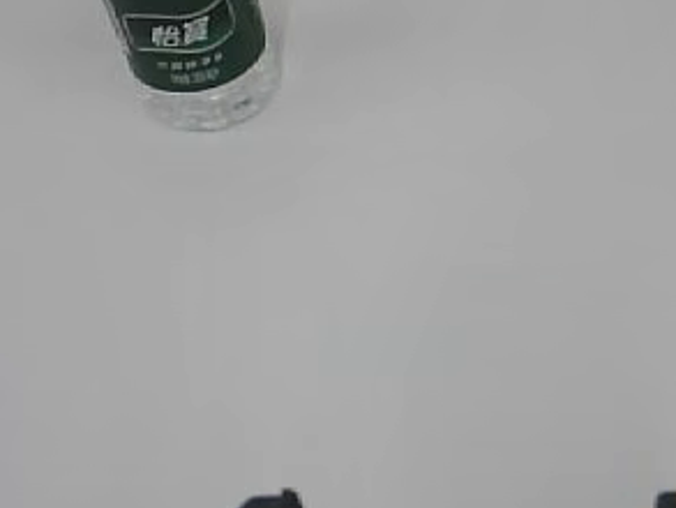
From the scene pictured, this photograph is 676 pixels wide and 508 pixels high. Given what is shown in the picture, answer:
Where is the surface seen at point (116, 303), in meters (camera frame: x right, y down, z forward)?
(-0.082, 0.019, 0.435)

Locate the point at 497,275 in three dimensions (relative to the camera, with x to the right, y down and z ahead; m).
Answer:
(0.060, 0.008, 0.422)

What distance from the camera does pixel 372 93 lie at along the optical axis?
49.3 centimetres

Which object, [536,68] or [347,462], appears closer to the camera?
[347,462]

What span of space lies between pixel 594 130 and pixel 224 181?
153 mm

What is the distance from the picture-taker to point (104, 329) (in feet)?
1.41

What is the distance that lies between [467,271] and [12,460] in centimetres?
17.2

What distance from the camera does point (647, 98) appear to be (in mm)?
471

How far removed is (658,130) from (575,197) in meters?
0.05

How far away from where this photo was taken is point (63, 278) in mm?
447

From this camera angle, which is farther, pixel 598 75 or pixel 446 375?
pixel 598 75

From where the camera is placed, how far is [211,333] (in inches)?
16.58

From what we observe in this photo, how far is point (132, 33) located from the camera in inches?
17.82

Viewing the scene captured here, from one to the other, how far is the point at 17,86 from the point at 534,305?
25.4 centimetres

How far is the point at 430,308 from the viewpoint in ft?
1.36

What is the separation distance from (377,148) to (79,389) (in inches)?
6.00

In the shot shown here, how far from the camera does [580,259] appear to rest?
42.1 cm

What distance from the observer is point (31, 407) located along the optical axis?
410 millimetres

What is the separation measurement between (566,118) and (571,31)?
0.183 feet

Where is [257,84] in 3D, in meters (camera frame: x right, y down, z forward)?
(-0.033, -0.071, 0.484)

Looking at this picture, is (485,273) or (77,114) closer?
(485,273)
